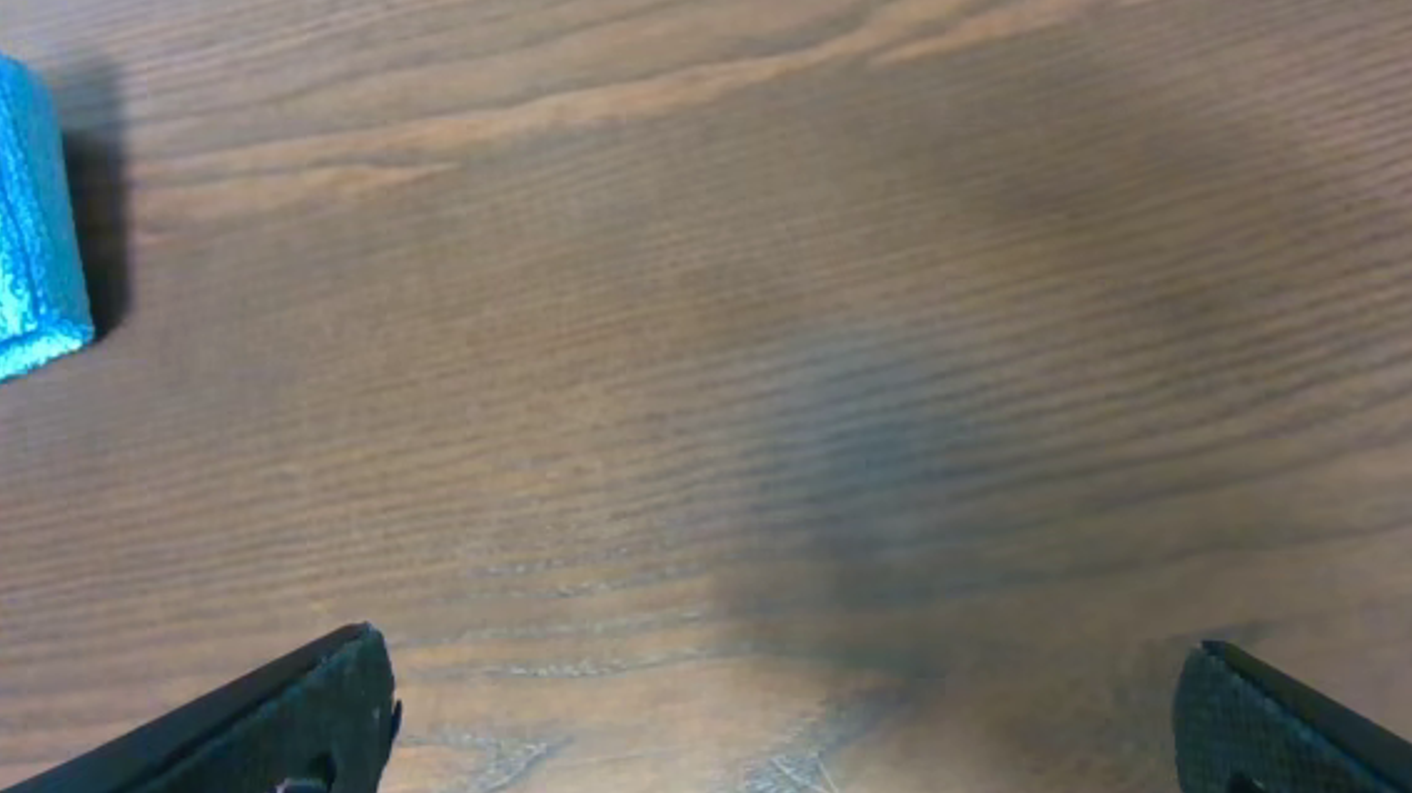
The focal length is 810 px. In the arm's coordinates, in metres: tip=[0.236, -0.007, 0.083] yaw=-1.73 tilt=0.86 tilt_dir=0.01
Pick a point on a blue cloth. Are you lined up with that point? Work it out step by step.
Blue cloth: at (41, 322)
Going straight down, the gripper lands at: (857, 729)
Offset right in the picture: about -0.241 m
Offset up in the picture: about 0.112 m
Picture right, in the arm's axes = (cos(yaw), sin(yaw)) = (cos(-1.73), sin(-1.73)) = (-0.159, -0.987)
Picture up, in the arm's axes = (-sin(yaw), cos(yaw)) = (0.987, -0.159)
Move = offset right * picture right + offset up * picture up = -0.241 * (-0.159, -0.987) + 0.112 * (0.987, -0.159) = (0.149, 0.220) m
Goal = tip + move = (0.236, -0.007) + (0.149, 0.220) = (0.385, 0.213) m
Distance to move = sqrt(0.149^2 + 0.220^2) = 0.266 m
Lined up (within 0.02 m)? 0.266 >= 0.02, so no
